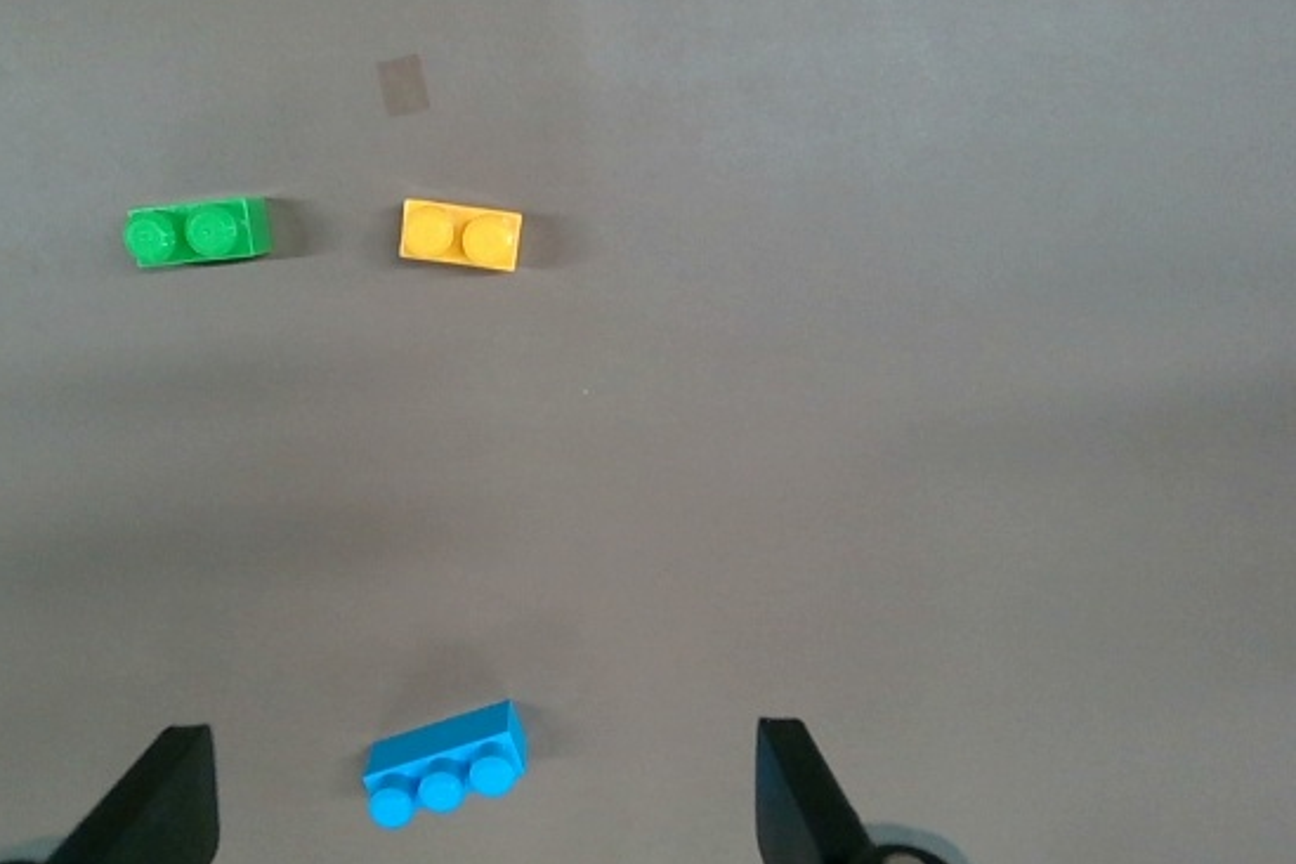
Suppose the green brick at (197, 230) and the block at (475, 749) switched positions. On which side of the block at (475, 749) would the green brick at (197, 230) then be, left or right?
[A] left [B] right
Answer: B
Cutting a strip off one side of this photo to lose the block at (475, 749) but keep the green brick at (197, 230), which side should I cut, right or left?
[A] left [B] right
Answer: B
